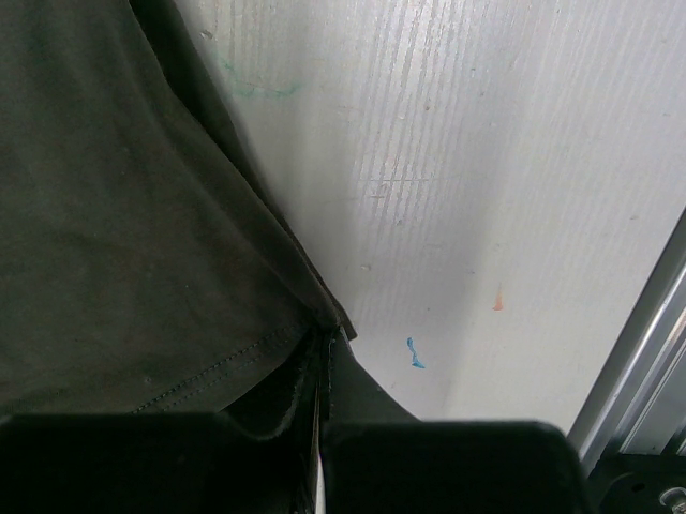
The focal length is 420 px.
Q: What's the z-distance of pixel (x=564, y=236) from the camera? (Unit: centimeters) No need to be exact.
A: about 14 centimeters
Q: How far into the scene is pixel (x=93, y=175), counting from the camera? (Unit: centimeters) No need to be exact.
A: about 11 centimeters
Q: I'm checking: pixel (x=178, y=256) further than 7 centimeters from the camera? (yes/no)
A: yes
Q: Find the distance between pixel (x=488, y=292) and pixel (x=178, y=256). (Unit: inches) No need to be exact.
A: about 4 inches
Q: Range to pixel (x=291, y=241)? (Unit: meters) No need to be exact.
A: about 0.13 meters
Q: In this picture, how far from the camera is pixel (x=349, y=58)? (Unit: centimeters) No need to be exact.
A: about 11 centimeters
